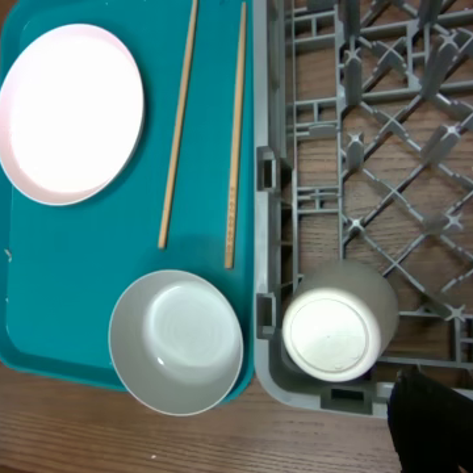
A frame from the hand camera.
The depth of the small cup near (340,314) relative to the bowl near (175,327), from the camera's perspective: closer.
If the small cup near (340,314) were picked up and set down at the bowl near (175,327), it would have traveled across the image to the left.
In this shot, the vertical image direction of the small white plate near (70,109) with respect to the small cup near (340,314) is up.
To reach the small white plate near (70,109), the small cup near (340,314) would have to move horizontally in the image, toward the left.
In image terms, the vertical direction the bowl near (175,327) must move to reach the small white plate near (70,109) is up.
